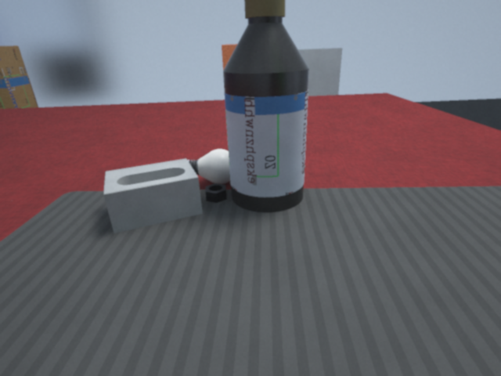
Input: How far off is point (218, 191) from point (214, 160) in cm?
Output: 3.5 centimetres.
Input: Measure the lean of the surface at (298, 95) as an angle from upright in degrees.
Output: 1°.
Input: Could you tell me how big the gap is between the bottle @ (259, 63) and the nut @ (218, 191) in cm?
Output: 0.5 centimetres.
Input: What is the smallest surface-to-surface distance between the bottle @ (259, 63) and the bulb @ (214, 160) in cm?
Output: 0.4 centimetres.
